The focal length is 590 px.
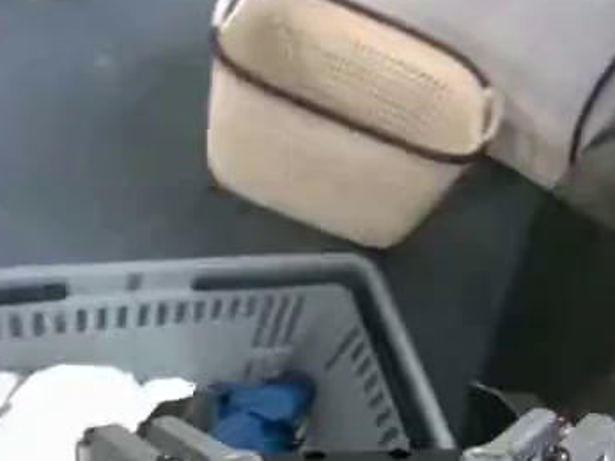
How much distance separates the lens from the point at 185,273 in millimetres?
485

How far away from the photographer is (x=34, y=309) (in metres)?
0.455

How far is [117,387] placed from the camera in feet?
1.626

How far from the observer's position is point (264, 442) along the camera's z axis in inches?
21.11

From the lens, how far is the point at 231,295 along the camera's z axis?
0.512m

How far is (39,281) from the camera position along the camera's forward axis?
1.474ft
